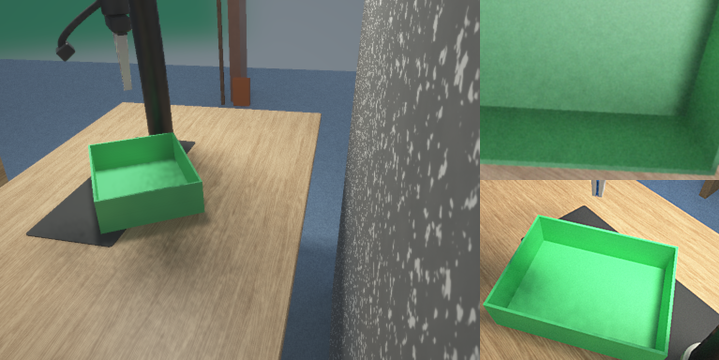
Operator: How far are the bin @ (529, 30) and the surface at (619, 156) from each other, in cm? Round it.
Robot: 13 centimetres
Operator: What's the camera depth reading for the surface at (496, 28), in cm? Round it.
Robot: 35 centimetres
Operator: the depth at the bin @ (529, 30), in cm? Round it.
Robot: 36 centimetres
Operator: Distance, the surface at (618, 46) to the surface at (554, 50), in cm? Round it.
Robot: 5 centimetres
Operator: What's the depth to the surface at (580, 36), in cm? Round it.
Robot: 37 centimetres
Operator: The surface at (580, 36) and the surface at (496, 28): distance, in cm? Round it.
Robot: 7 centimetres
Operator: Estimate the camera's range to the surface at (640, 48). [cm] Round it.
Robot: 38 centimetres
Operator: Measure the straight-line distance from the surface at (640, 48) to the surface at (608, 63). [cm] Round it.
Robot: 3 centimetres
